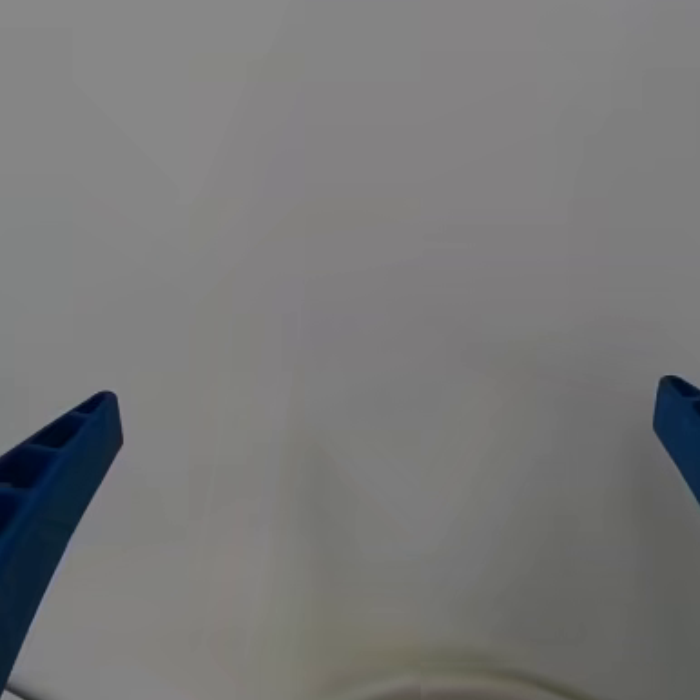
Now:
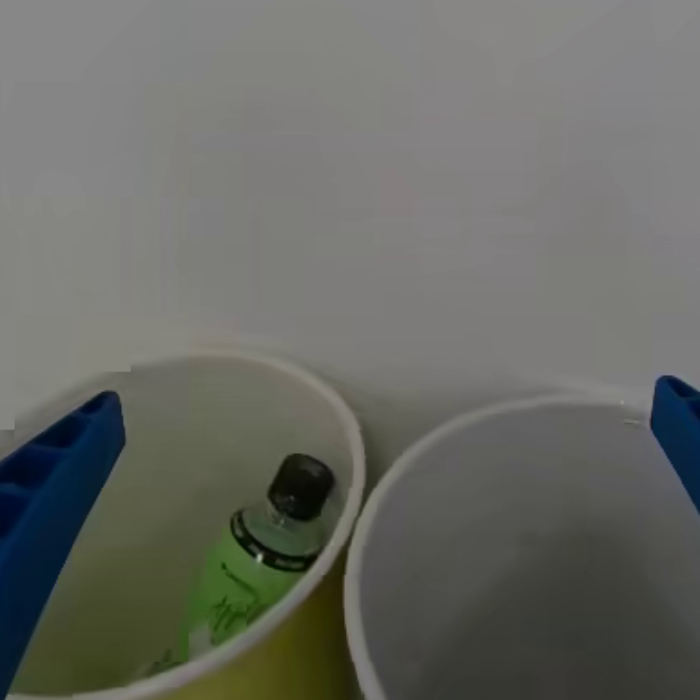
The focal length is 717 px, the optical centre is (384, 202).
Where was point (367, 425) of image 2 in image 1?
out of view
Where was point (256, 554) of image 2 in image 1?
out of view
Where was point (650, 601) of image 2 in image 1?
out of view
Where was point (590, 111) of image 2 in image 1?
out of view
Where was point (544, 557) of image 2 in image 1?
out of view
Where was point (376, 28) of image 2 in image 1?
out of view
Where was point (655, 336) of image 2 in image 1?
out of view
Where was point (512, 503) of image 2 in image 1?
out of view
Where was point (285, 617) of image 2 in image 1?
out of view
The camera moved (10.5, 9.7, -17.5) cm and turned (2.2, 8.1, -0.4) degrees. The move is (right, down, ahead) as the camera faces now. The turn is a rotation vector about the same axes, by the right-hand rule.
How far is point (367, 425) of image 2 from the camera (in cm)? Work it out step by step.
Match in image 1: out of view, so can't triangulate
Depth ~ 41.5 cm
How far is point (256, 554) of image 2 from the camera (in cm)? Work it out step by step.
Match in image 1: out of view, so can't triangulate
Depth ~ 33.1 cm
